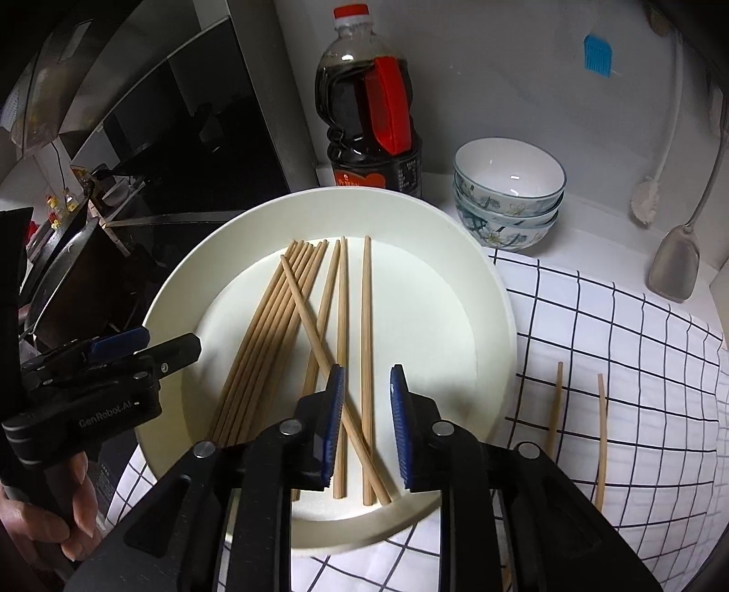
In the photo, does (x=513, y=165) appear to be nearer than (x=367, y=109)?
No

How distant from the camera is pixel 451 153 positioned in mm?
302

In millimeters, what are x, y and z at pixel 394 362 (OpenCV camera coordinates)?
(21, 39, 206)

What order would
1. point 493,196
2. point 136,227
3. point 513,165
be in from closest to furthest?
point 493,196, point 513,165, point 136,227

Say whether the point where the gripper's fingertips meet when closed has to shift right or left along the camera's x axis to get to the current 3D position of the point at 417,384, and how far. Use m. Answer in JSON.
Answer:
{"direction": "right", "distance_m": 0.036}

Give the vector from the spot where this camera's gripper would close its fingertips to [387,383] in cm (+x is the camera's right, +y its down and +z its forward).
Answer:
(1.5, 1.6, 6.9)

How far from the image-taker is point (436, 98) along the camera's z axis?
248 millimetres

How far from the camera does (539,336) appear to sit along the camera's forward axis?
8.67 inches

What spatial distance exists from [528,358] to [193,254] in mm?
327

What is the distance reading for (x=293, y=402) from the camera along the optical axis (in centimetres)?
19.8

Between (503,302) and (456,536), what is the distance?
14.1 centimetres

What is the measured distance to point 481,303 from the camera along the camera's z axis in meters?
0.188

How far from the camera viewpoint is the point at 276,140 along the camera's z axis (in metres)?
0.284

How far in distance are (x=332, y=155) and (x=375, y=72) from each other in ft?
0.344

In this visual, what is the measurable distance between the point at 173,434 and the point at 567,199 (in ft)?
1.628

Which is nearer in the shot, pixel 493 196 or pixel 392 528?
pixel 392 528

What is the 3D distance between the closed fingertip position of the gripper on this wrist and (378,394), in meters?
0.070

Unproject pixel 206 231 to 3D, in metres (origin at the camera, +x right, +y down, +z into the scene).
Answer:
(-0.270, -0.134, 0.408)

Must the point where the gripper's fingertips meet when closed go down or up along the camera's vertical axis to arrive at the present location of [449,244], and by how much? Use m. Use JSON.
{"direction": "up", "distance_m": 0.089}

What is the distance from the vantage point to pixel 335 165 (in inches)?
10.30

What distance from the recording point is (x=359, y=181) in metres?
0.256

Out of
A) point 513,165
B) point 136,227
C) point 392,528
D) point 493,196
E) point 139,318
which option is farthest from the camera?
point 136,227

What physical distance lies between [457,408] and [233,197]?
1.353ft

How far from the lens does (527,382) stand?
0.202 meters

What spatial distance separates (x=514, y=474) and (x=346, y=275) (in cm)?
22.3

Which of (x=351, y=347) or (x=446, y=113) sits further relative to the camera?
(x=446, y=113)

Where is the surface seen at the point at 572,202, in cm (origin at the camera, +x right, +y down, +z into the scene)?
(27.1, -14.1, 27.4)
